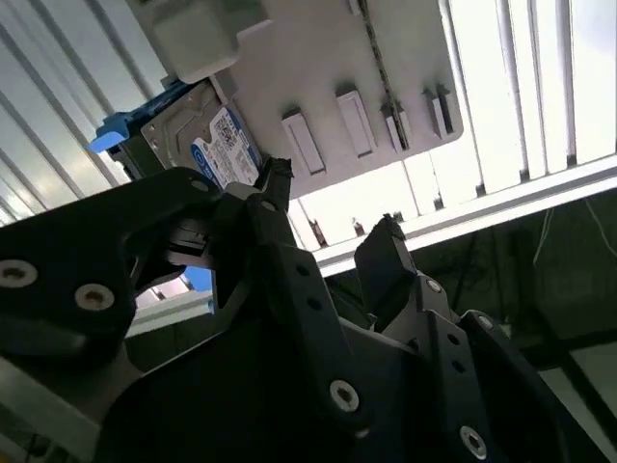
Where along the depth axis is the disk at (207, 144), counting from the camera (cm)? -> The disk at (207, 144) sits about 23.5 cm away.
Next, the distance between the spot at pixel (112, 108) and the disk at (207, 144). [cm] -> My estimate is 14.7 cm.
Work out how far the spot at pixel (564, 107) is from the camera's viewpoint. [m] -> I'd say 0.314 m.
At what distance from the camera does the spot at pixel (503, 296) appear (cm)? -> Close to 150.8 cm.
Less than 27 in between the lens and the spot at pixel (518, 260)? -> no
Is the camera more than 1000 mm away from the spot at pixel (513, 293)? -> yes
